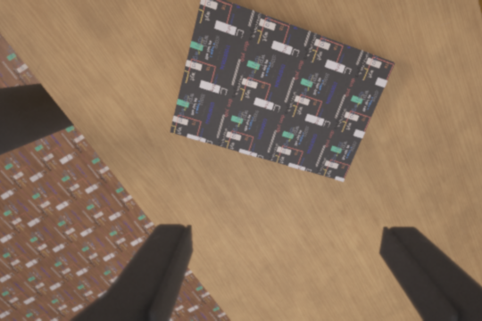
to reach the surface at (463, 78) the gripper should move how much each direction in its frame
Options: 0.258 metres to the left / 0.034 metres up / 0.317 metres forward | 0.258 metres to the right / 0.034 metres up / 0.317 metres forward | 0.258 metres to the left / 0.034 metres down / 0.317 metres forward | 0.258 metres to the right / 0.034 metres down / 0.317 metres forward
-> 0.258 metres to the right / 0.034 metres up / 0.317 metres forward
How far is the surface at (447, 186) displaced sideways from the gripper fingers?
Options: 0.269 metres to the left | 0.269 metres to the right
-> 0.269 metres to the right
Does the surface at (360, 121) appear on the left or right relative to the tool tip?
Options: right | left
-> right
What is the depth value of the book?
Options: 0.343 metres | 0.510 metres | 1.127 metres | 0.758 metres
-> 0.343 metres
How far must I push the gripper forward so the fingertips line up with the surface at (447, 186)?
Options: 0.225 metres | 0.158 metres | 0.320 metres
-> 0.320 metres
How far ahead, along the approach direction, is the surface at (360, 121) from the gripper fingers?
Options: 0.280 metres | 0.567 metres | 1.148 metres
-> 0.280 metres
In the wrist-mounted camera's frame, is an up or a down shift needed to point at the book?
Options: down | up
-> up
